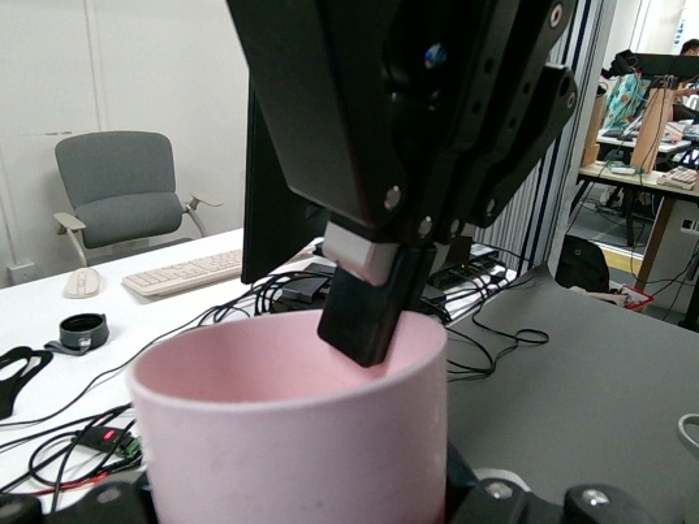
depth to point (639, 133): 2.47 metres
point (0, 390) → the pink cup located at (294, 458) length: 0.83 metres
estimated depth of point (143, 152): 2.08 metres
